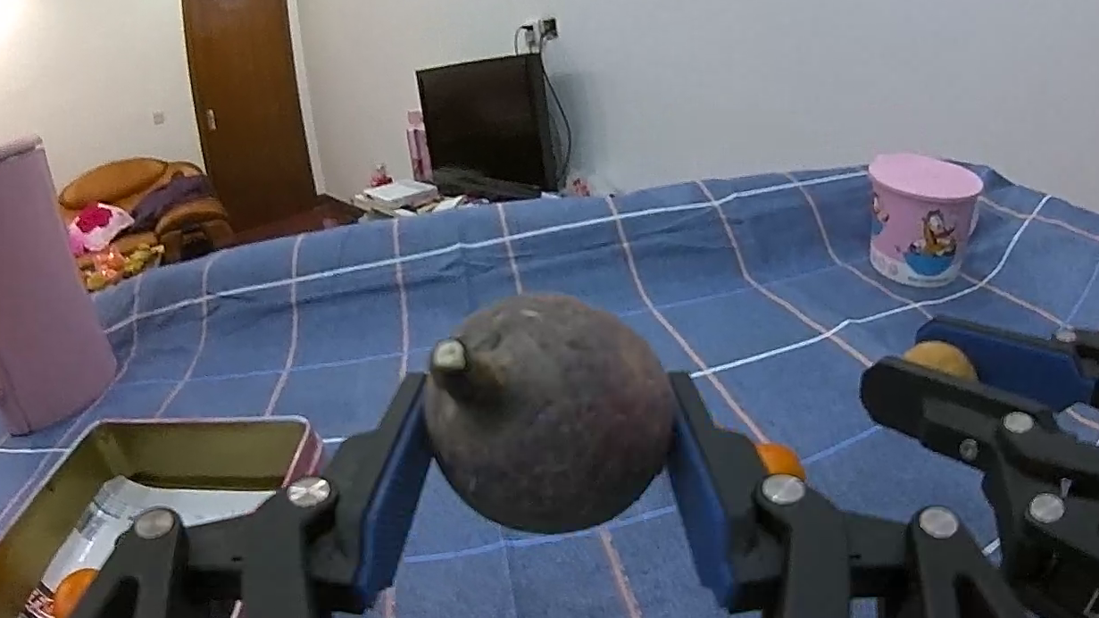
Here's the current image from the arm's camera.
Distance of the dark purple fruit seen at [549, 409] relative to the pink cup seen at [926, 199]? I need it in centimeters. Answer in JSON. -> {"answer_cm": 37.8}
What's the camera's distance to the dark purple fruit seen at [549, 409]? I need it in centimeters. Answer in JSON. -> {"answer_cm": 8.6}
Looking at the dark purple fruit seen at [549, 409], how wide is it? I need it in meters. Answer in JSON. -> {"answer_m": 0.046}
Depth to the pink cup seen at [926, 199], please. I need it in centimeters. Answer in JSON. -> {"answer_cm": 33.2}
